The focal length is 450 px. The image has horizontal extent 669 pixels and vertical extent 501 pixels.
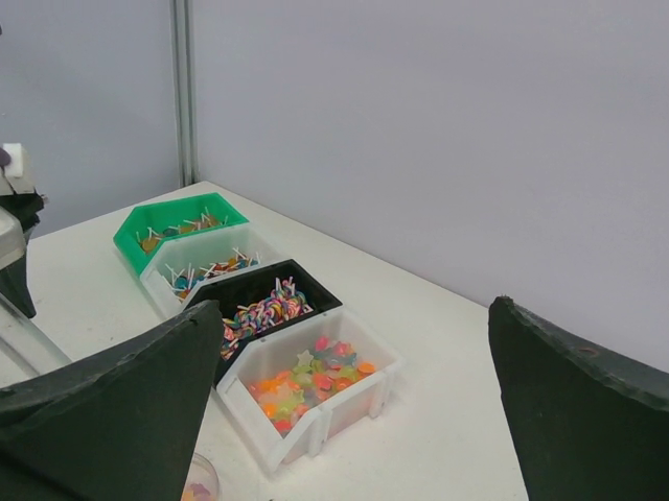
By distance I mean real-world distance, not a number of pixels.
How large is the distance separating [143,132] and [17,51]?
0.843ft

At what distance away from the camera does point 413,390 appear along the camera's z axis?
58.0 centimetres

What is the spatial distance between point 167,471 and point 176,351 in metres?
0.028

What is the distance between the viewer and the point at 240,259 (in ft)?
2.440

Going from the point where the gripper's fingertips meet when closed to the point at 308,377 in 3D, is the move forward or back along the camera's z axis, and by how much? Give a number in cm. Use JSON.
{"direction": "forward", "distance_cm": 40.9}

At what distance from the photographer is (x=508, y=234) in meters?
0.682

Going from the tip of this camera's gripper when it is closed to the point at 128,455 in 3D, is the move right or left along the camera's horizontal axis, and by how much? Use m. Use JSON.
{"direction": "left", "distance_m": 0.047}

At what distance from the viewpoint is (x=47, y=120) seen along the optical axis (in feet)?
2.549

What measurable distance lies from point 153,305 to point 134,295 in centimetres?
3.8

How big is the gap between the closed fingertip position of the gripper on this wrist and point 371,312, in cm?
56.5

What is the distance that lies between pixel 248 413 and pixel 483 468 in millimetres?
269

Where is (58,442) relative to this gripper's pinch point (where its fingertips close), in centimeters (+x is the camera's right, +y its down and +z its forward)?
(-4.9, 1.0, -7.9)

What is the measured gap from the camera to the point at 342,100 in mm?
764

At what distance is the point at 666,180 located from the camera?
53.8 centimetres

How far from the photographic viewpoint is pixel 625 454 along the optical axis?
7.0 cm

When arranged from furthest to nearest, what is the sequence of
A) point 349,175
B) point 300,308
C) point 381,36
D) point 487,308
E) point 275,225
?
point 275,225 → point 349,175 → point 487,308 → point 381,36 → point 300,308

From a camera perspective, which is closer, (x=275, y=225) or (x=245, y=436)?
(x=245, y=436)

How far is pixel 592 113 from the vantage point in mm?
559

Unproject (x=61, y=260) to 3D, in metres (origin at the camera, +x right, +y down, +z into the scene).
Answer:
(-0.430, 0.016, 0.731)

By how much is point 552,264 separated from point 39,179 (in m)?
0.861

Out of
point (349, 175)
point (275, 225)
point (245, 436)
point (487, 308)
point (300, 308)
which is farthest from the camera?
point (275, 225)

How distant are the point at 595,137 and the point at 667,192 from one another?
11.2 cm

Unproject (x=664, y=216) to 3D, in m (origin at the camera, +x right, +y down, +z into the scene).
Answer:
(0.423, -0.044, 0.553)

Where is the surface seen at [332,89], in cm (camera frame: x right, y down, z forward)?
(-0.1, -27.3, 76.7)

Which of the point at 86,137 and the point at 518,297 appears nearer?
the point at 518,297

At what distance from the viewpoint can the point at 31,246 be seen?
0.750 m

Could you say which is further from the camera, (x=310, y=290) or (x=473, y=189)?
(x=473, y=189)
